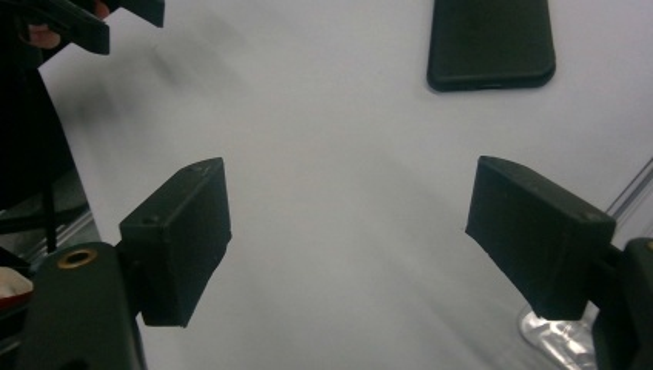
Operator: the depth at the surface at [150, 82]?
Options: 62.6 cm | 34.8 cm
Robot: 34.8 cm
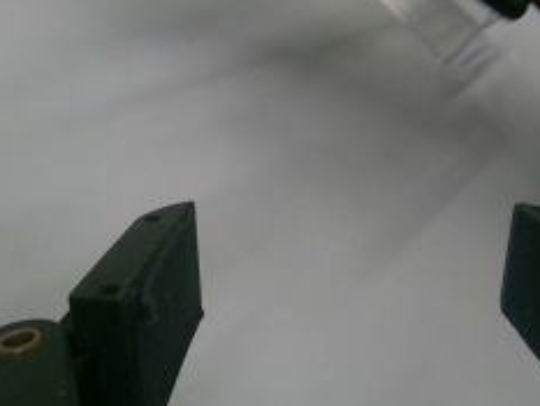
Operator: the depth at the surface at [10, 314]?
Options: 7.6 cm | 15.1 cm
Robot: 15.1 cm
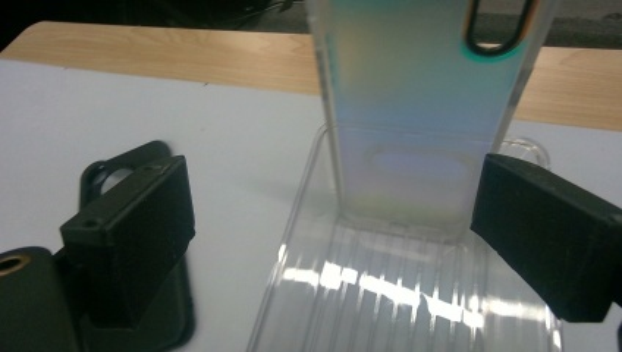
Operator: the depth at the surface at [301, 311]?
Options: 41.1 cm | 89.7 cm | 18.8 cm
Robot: 18.8 cm
